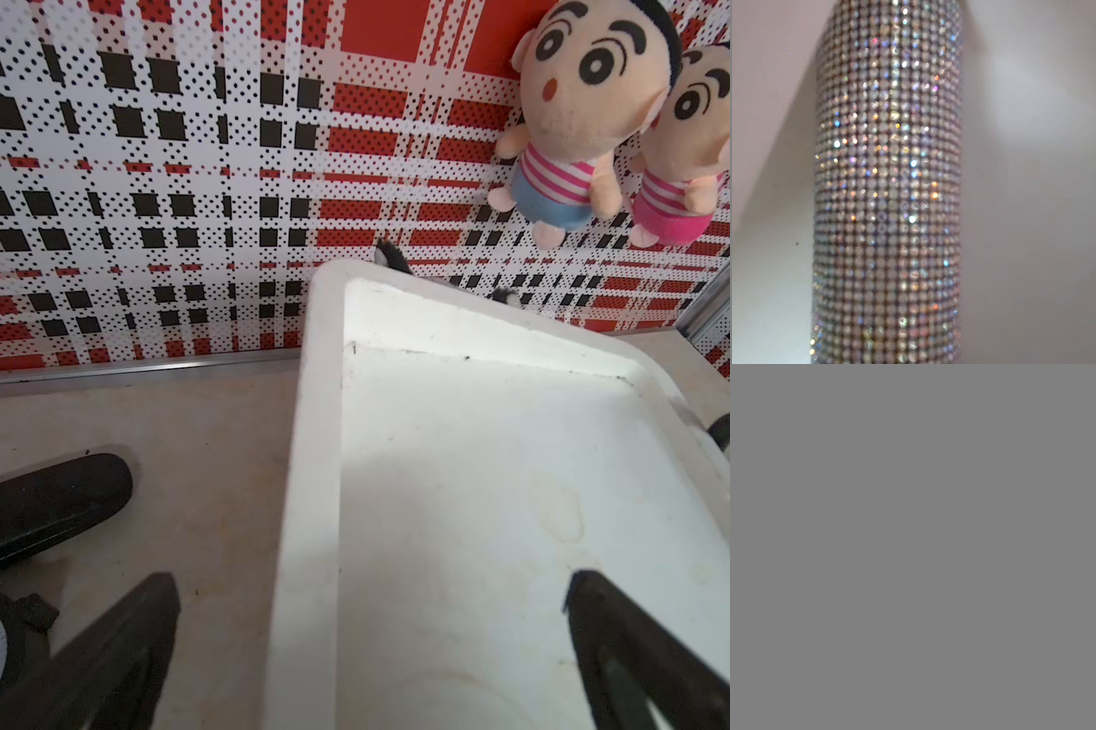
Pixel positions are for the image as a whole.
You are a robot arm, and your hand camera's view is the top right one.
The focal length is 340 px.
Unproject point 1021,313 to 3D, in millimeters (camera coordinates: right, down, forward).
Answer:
(32, 38, 106)

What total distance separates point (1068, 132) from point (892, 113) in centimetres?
5.8

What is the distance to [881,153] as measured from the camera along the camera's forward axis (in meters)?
0.072

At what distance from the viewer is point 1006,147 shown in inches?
4.14

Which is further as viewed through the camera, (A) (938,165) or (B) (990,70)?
(B) (990,70)

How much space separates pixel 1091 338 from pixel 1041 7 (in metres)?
0.086

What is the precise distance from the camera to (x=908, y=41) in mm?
75

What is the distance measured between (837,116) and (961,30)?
35 millimetres

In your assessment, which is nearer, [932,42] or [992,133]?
[932,42]

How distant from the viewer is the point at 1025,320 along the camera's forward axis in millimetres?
106

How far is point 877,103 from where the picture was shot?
73 mm

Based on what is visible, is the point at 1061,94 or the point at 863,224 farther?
the point at 1061,94

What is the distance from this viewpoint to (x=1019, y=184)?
106 mm

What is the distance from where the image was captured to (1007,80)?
0.343 ft

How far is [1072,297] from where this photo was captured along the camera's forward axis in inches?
4.16

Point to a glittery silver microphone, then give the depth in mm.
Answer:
(885,169), 72 mm

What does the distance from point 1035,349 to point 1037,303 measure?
0.044ft

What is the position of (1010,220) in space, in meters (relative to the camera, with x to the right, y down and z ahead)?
(0.028, 0.011, 0.106)
